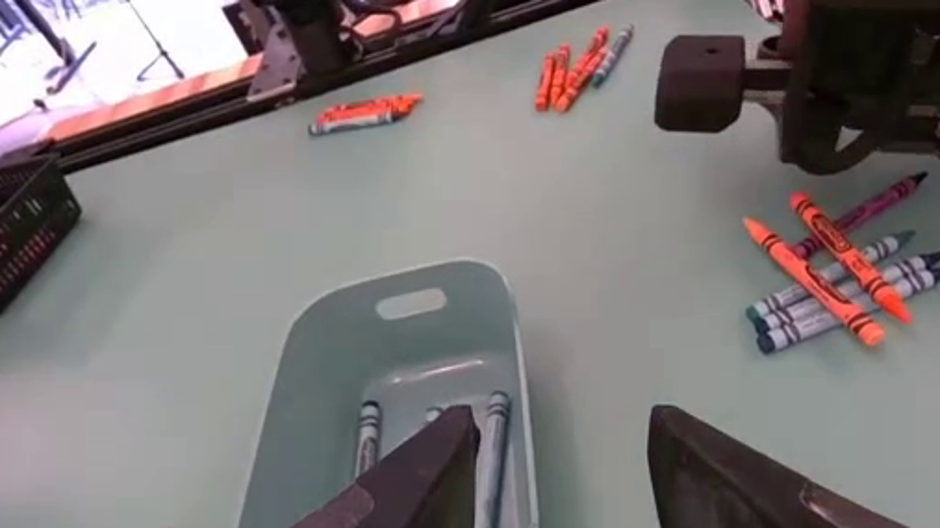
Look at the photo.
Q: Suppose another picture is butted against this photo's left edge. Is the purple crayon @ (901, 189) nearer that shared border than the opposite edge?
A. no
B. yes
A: A
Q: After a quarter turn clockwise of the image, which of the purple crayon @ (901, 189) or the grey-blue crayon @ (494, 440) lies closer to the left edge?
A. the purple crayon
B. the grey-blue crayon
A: B
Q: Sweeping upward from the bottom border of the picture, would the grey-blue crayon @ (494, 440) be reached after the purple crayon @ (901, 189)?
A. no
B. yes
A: A
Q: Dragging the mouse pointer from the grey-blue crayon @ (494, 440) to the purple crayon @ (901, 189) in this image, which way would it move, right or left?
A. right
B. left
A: A
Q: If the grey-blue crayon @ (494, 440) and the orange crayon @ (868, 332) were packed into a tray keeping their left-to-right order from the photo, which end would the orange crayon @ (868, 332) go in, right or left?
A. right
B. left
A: A
